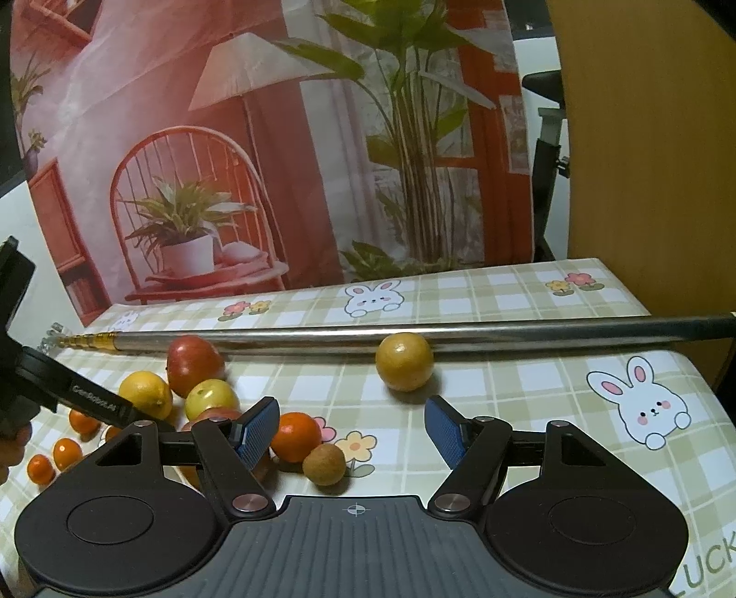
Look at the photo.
**Question:** Kindly provide the distance between the round tan fruit near (323, 463) and pixel (110, 126).
**Answer:** 79.9 cm

**Question:** Kindly provide the distance between pixel (384, 308) and pixel (401, 212).
**Answer:** 28.4 cm

**Question:** Kindly provide the distance between pixel (362, 294) and pixel (245, 183).
**Answer:** 35.3 cm

**Question:** Kindly provide the distance between pixel (430, 72) and pixel (117, 208).
**Answer:** 71.9 cm

